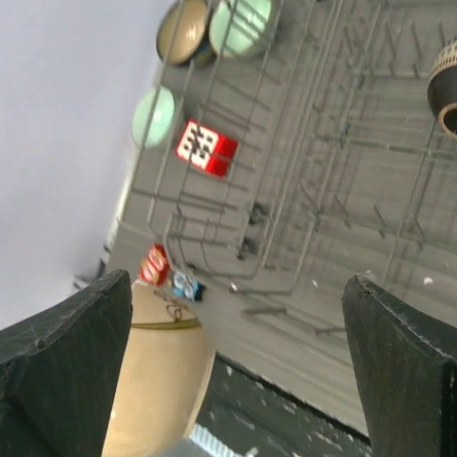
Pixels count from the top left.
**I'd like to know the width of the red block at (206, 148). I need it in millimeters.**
65 millimeters

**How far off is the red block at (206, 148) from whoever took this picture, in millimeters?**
703 millimeters

